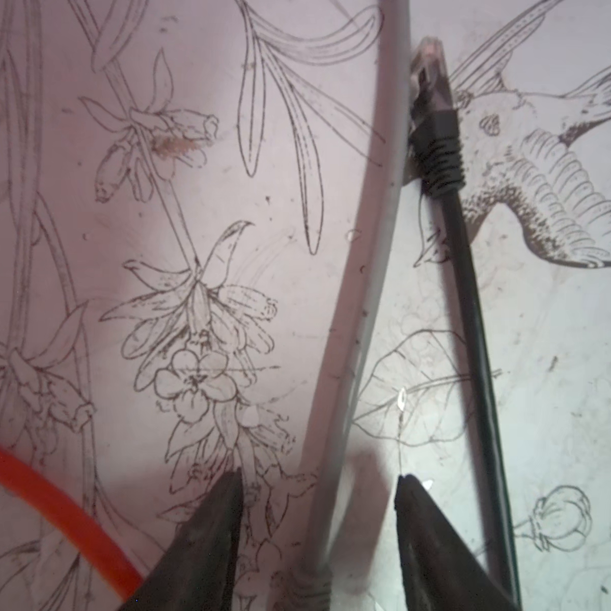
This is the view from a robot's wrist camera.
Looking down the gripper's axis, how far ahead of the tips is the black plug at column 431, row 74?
Roughly 6.2cm.

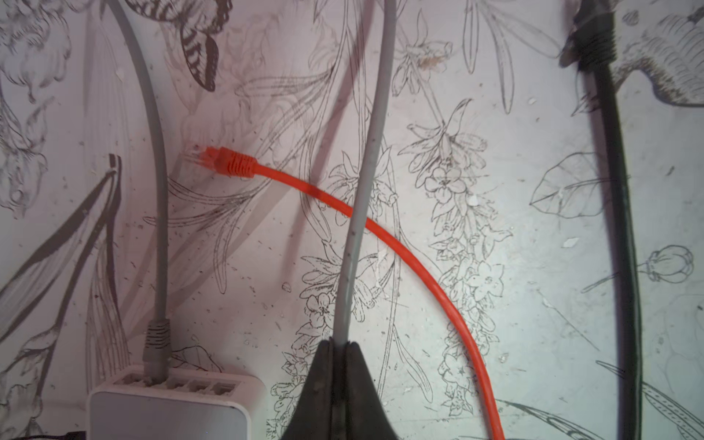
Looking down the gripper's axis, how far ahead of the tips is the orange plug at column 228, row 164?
Roughly 8.3cm.

